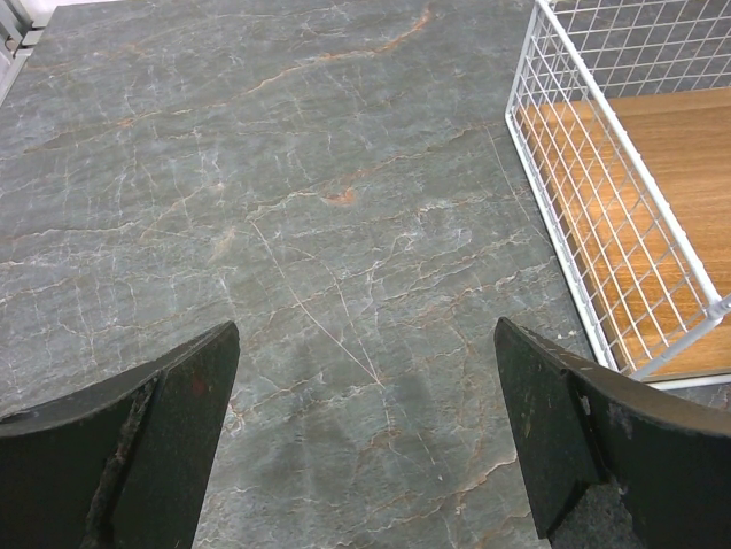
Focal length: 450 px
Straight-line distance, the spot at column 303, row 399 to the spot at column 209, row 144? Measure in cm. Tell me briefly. Around 19.4 cm.
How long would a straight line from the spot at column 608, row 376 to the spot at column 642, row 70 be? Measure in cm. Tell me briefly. 32.4 cm
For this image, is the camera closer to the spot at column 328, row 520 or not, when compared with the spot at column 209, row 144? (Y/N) Y.
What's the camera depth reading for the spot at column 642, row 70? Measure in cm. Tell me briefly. 32.5 cm.
